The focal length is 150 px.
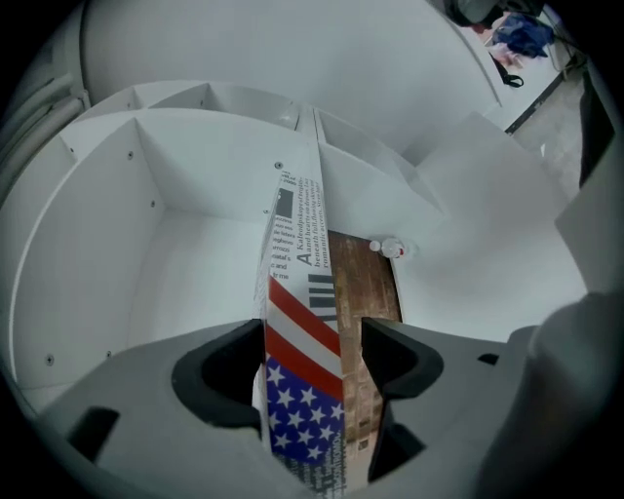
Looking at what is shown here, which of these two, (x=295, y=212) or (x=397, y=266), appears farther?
(x=397, y=266)

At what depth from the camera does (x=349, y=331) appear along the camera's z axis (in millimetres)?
402

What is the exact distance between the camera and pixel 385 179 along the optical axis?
0.289 m

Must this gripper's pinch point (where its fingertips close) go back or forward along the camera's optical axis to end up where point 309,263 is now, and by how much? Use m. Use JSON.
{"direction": "back", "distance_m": 0.023}

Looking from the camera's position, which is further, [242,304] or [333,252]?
[333,252]

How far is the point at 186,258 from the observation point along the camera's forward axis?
262 millimetres

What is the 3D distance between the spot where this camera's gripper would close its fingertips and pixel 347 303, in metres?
0.366

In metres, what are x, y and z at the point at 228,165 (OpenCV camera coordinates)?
(-0.151, -0.152, 0.223)

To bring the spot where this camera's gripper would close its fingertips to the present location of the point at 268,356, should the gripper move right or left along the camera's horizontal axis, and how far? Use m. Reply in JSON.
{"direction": "left", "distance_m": 0.028}

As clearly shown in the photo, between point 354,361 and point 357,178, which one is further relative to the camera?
point 354,361

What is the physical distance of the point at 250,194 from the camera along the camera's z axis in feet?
0.956

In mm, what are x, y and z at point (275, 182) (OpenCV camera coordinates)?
(-73, -132, 271)

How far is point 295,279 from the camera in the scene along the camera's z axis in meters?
0.079

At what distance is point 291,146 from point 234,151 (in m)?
0.096

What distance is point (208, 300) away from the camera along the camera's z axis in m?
0.249

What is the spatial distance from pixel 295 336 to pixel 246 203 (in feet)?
1.059

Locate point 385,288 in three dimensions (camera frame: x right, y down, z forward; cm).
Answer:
(28.3, 15.3, 52.8)

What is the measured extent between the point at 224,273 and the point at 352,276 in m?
0.388

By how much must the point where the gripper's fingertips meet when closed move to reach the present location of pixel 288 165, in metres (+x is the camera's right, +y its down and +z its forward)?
(-0.051, -0.203, 0.128)

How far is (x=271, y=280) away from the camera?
0.074 metres

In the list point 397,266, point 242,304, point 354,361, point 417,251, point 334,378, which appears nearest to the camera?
point 334,378

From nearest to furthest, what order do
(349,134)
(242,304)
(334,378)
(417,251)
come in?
1. (334,378)
2. (242,304)
3. (349,134)
4. (417,251)

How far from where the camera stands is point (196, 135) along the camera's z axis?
16.1 cm

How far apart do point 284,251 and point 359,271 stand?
18.59 inches

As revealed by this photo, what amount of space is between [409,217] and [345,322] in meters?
0.382

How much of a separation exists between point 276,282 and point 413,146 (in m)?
0.802

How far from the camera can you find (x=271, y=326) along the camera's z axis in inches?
2.45
